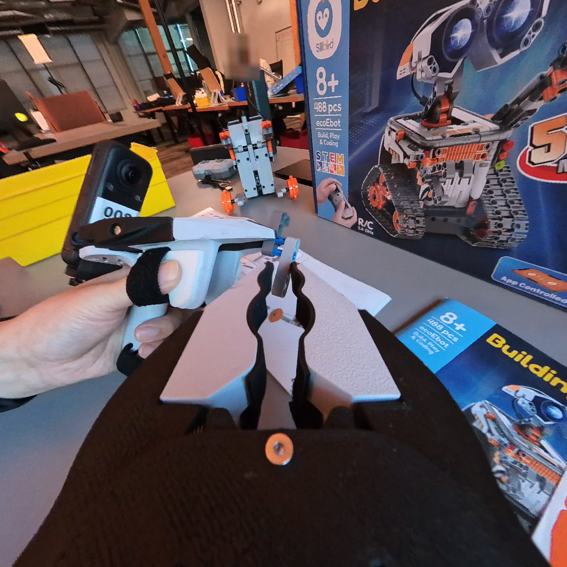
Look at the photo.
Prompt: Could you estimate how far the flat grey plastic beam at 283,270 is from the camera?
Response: Estimated at 5.7 in.

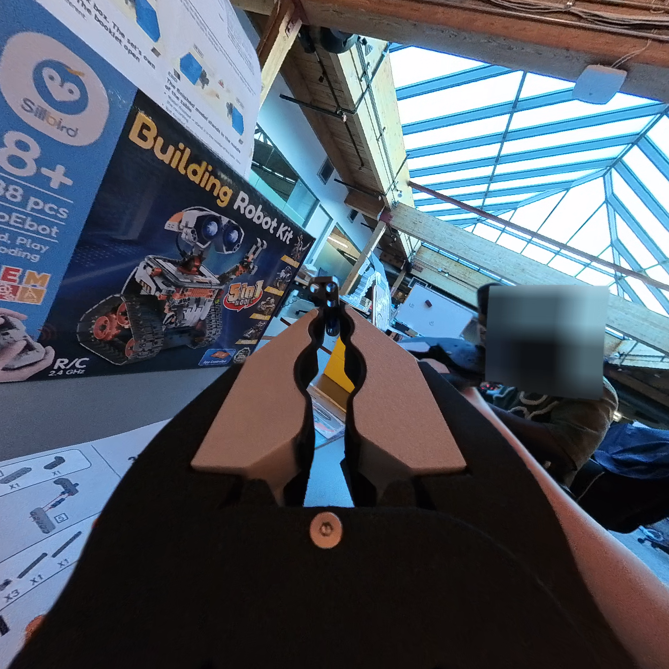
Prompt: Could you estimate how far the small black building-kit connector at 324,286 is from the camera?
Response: Estimated at 5.4 in.

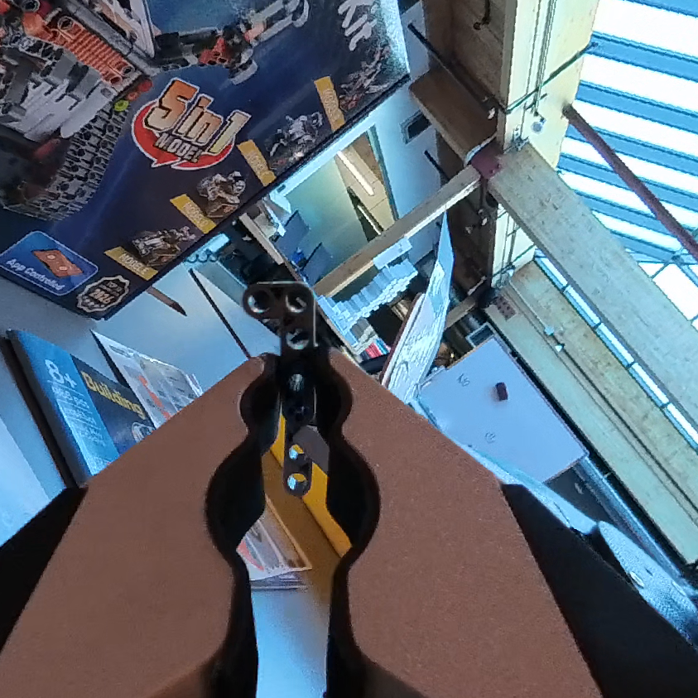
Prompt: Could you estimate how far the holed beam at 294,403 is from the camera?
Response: Estimated at 5.4 in.

